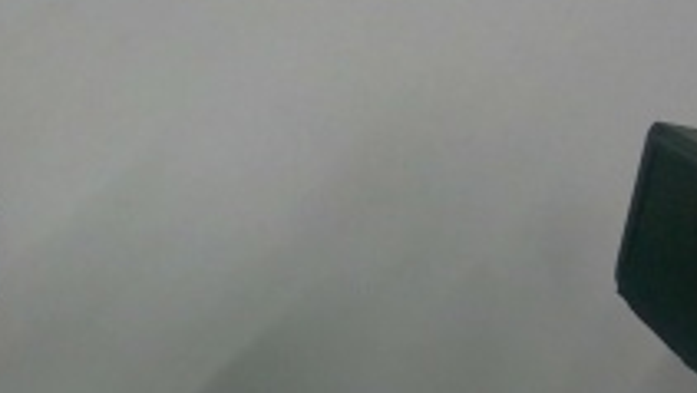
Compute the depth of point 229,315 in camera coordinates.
The camera is 13.6 centimetres from point 229,315.
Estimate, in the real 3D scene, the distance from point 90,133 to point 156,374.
Best guess: 6.0 centimetres.
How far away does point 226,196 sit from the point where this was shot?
The camera is 14.7 centimetres from point 226,196.
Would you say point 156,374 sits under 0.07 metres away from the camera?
No.
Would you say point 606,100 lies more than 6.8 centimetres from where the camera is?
Yes.
